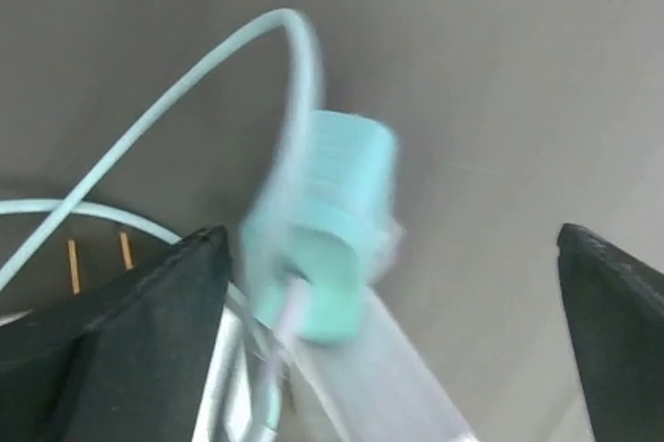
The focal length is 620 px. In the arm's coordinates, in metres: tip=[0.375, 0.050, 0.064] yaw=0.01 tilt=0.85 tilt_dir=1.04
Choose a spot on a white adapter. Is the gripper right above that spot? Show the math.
White adapter: at (403, 420)
Where the gripper would land: (320, 204)
Offset right in the image ~ -0.006 m, ignoring height (the point only appears right of the landing spot because of the viewpoint)
Offset up in the image ~ -0.038 m
Image right, in the arm's axes = (cos(yaw), sin(yaw)) = (cos(0.01), sin(0.01)) = (1.000, 0.010)
Image up, in the arm's axes = (-sin(yaw), cos(yaw)) = (-0.010, 1.000)
Move = offset right * image right + offset up * image up = -0.006 * (1.000, 0.010) + (-0.038) * (-0.010, 1.000) = (-0.006, -0.038) m
Goal = tip + move = (0.375, 0.050) + (-0.006, -0.038) = (0.369, 0.012) m
Length of the move = sqrt((-0.006)**2 + (-0.038)**2) = 0.038 m
Lined up (within 0.02 m)? 0.038 >= 0.02, so no
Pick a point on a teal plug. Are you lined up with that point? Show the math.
Teal plug: at (332, 224)
Where the gripper would land: (320, 204)
Offset right in the image ~ -0.023 m
Offset up in the image ~ 0.010 m, ignoring height (the point only appears below the landing spot because of the viewpoint)
Image right, in the arm's axes = (cos(yaw), sin(yaw)) = (cos(0.01), sin(0.01)) = (1.000, 0.010)
Image up, in the arm's axes = (-sin(yaw), cos(yaw)) = (-0.010, 1.000)
Move = offset right * image right + offset up * image up = -0.023 * (1.000, 0.010) + 0.010 * (-0.010, 1.000) = (-0.023, 0.010) m
Goal = tip + move = (0.375, 0.050) + (-0.023, 0.010) = (0.352, 0.060) m
Length of the move = sqrt((-0.023)**2 + 0.010**2) = 0.025 m
Lined up (within 0.02 m)? 0.025 >= 0.02, so no
